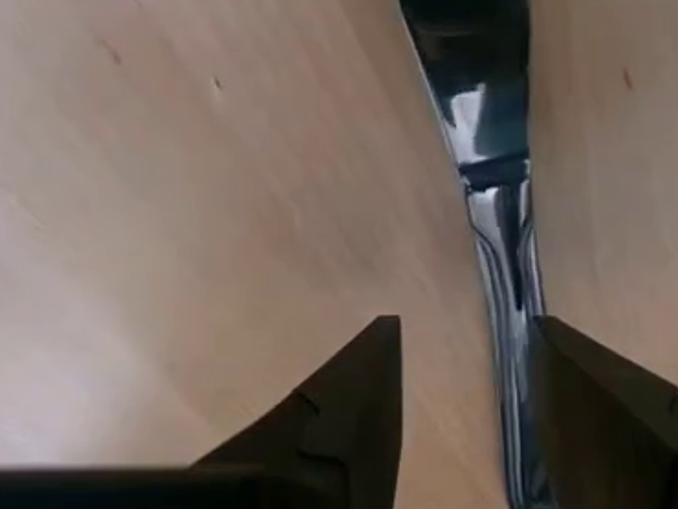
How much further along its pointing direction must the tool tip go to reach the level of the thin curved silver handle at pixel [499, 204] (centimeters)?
0.6 centimeters
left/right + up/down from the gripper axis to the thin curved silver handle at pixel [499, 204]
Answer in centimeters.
Right by 0.5 centimeters, up by 2.6 centimeters
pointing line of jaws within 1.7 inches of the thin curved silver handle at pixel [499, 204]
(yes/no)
Yes
